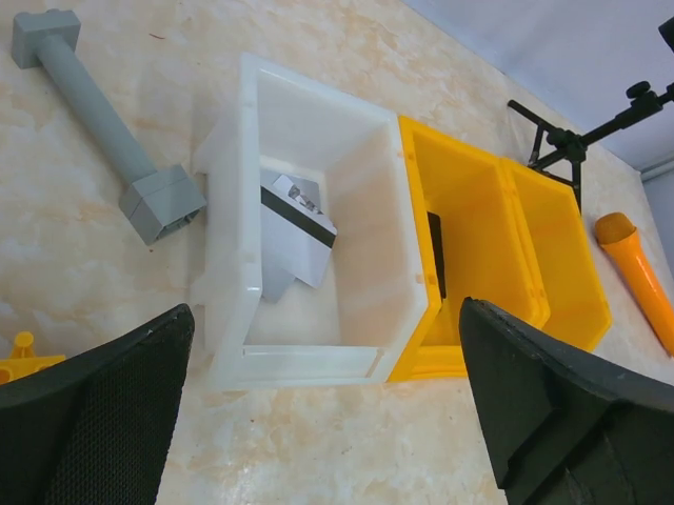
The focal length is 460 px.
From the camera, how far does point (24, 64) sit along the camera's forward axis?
0.838 feet

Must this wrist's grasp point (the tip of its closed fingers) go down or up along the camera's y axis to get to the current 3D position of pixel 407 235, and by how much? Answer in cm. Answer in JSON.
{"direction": "up", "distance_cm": 3.0}

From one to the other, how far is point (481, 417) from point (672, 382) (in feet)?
2.200

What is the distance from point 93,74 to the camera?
28.3 centimetres

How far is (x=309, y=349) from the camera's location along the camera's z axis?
0.827 feet

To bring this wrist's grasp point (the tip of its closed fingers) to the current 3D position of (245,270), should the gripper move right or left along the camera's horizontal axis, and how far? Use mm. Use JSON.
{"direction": "left", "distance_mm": 41}

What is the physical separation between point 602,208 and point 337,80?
0.501 m

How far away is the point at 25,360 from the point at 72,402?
14.4 cm

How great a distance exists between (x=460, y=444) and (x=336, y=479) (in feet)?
0.401

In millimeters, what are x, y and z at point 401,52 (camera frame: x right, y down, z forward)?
(73, -225, 509)

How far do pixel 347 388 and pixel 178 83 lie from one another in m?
0.244

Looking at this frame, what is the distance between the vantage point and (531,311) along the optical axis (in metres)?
0.346

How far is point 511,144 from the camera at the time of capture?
0.589m

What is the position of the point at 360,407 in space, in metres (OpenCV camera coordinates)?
(0.016, 0.108, 0.316)

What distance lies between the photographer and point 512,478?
0.354 feet

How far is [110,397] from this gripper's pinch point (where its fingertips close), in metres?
0.075

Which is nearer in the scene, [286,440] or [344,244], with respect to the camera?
[286,440]

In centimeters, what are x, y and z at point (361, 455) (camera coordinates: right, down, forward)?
(1.6, 13.5, 30.3)

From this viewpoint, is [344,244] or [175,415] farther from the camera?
[344,244]

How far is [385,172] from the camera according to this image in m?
0.307

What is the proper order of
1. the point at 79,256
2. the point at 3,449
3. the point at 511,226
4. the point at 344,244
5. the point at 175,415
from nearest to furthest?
the point at 3,449 → the point at 175,415 → the point at 79,256 → the point at 344,244 → the point at 511,226

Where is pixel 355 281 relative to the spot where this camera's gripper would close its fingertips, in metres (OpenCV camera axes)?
(0.014, 0.001, 0.170)

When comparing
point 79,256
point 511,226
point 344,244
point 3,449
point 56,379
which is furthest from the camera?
point 511,226

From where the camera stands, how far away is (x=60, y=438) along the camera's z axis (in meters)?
0.073

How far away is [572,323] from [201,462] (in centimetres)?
35.8

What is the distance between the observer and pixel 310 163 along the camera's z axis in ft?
1.143
